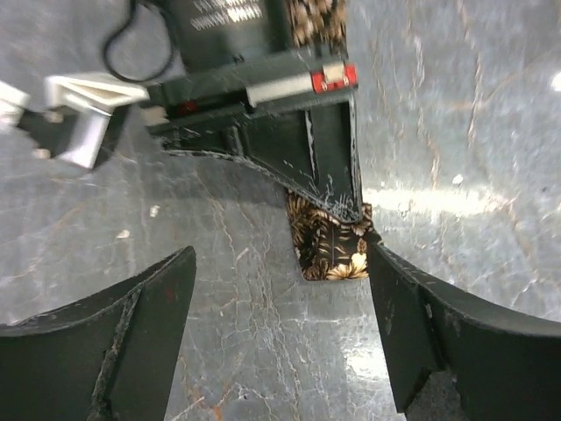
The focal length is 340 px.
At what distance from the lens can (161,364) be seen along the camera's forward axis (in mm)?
108

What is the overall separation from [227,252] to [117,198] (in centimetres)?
8.4

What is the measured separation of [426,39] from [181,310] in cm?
24.0

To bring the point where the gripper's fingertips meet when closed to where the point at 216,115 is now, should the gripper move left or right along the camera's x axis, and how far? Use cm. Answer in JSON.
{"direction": "left", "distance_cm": 3.0}

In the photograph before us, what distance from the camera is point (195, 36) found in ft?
0.49

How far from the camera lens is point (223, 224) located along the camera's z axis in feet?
0.75

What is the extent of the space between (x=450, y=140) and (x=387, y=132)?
0.141ft

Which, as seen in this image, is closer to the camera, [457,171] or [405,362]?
[405,362]

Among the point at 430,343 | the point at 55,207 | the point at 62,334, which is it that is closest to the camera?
the point at 62,334

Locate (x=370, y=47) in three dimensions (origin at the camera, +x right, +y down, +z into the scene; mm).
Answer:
(60, -116, 242)

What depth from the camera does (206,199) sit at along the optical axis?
0.757 ft

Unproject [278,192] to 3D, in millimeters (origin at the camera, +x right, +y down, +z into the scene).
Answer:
(-5, -13, 230)

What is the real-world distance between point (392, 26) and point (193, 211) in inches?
7.54

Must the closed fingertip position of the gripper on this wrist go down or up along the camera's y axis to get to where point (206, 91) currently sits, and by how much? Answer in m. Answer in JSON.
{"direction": "up", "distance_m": 0.070}

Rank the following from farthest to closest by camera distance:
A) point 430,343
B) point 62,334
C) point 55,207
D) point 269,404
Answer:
point 55,207 → point 269,404 → point 430,343 → point 62,334

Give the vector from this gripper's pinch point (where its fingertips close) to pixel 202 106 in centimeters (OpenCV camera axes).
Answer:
(-3.6, -6.6, 0.6)

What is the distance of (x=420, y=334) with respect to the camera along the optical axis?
93 millimetres

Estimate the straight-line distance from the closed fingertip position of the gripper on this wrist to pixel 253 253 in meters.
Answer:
0.08

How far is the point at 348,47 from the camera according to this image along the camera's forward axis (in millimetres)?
243

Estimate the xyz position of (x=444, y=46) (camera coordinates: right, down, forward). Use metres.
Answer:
(0.113, -0.117, 0.241)

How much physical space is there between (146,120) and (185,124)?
17 mm

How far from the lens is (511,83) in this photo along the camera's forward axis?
23.6cm

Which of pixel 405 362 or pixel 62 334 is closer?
pixel 62 334

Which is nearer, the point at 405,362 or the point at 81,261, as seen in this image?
the point at 405,362

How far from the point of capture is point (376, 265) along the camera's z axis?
136 mm

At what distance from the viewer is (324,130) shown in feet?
0.59

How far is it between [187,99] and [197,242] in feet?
0.35
